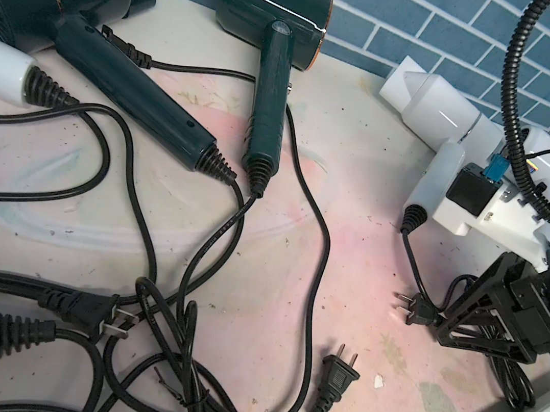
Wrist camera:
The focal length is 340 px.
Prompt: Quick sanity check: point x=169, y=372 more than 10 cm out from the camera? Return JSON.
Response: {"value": true}

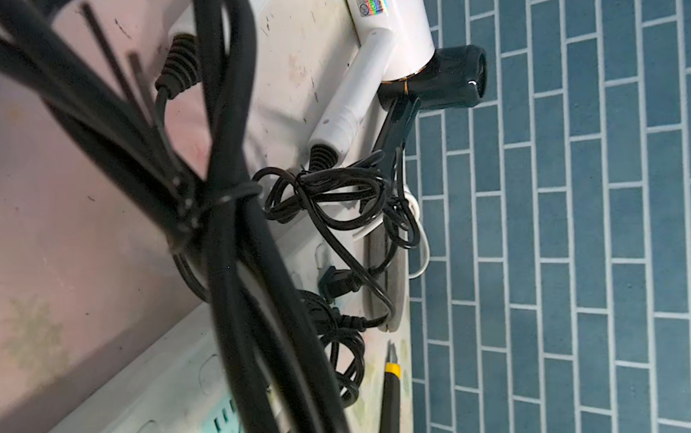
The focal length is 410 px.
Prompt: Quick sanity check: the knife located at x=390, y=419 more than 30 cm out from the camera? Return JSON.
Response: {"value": true}

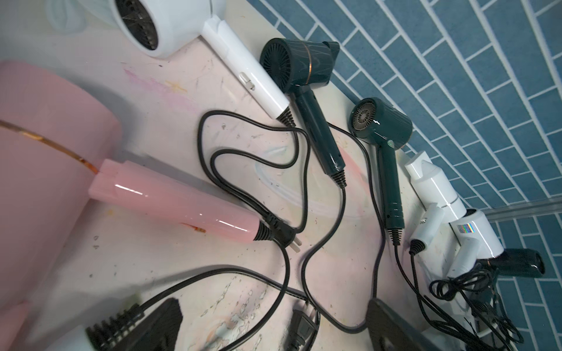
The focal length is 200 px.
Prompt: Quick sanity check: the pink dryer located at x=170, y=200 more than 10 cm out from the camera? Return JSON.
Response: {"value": true}

